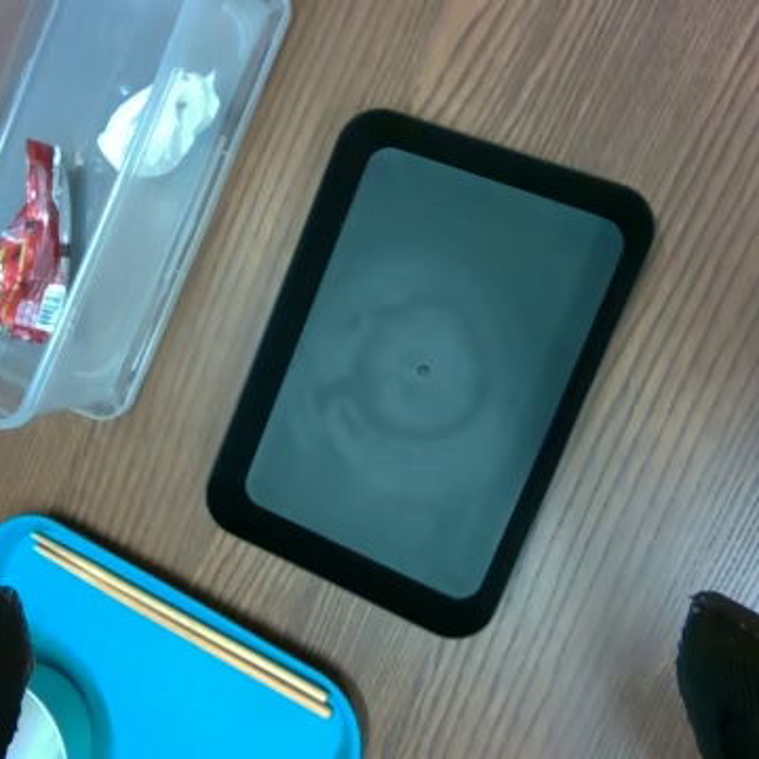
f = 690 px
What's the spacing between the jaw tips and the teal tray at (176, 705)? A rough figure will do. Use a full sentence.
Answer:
Measured at the fingertips, my distance to the teal tray at (176, 705) is 44 centimetres.
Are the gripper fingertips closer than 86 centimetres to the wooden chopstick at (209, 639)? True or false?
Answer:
true
